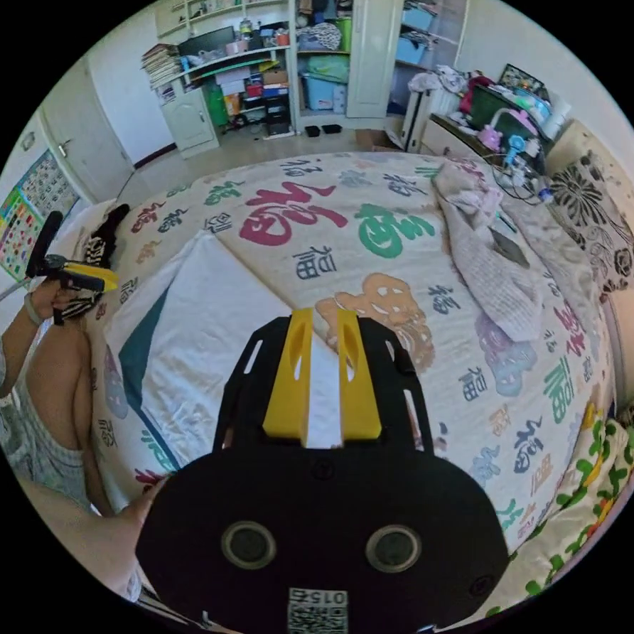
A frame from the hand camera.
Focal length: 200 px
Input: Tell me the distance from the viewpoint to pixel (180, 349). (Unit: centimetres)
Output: 25.4
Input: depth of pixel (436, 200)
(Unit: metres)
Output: 0.364
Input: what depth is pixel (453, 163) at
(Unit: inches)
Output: 16.4
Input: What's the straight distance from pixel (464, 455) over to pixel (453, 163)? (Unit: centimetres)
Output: 73.7
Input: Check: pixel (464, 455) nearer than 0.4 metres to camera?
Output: Yes
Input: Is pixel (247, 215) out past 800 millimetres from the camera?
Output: No
